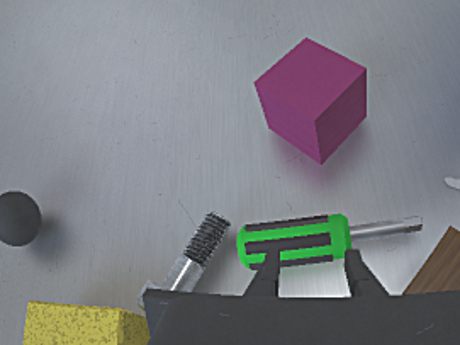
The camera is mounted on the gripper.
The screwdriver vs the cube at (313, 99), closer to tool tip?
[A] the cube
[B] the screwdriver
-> [B]
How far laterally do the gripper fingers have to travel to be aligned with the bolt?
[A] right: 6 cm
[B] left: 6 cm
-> [B]
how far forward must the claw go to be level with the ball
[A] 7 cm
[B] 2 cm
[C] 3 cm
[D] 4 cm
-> [D]
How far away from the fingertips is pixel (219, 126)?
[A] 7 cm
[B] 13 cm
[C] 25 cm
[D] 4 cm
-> [B]
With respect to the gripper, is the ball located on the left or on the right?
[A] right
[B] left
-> [B]
